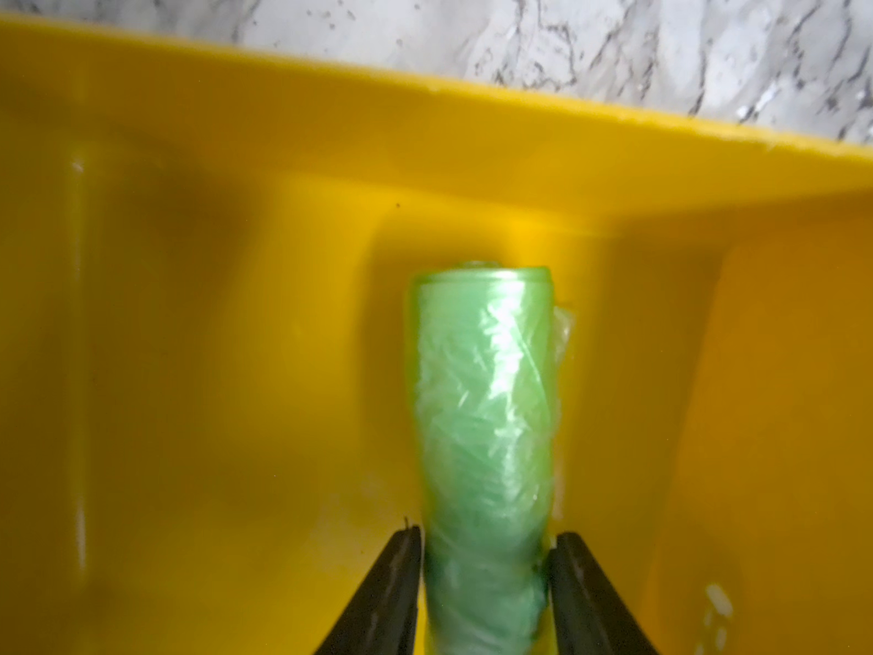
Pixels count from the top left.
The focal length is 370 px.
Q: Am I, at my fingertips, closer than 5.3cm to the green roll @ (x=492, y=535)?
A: yes
